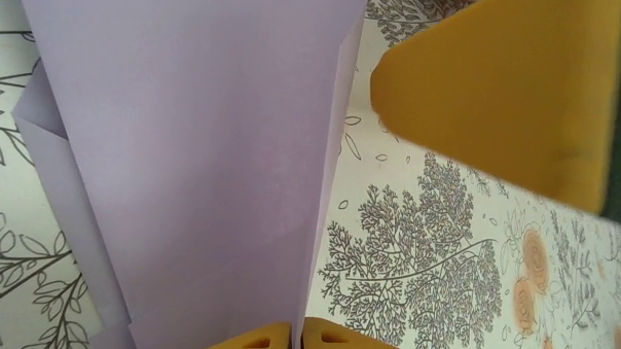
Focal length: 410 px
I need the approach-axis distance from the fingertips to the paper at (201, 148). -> 3.5 centimeters
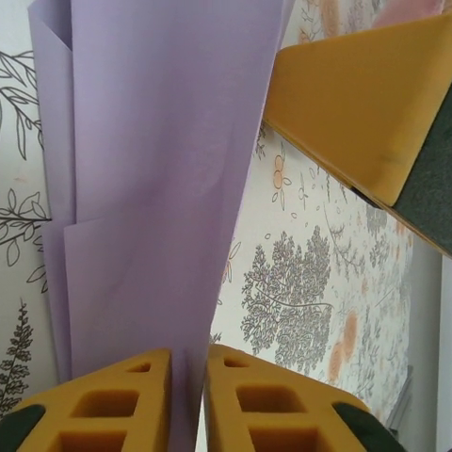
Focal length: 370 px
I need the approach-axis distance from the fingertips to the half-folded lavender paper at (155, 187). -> 1.9 centimeters
